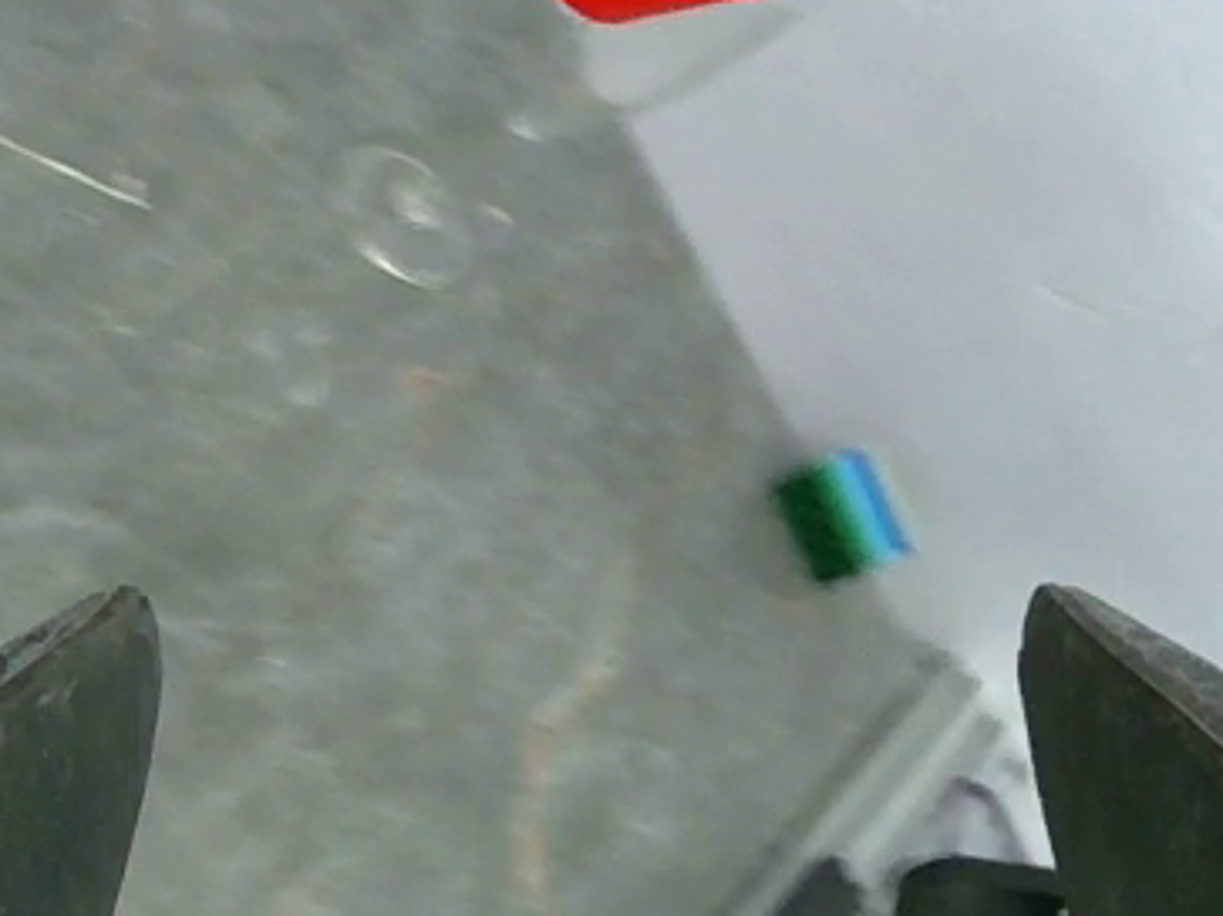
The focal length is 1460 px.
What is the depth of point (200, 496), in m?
0.52
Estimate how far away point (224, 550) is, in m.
0.52
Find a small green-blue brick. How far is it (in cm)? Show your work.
Pixel: (837, 500)
Edge pixels: (817, 464), (866, 571)
Apparent size = sqrt((866 - 817)**2 + (571 - 464)**2) = 118 px
True size ~ 6.3 cm
Distance = focal length * true size / apparent size = 1460 * 6.3 / 118 = 77.9 cm
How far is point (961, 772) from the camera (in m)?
0.82
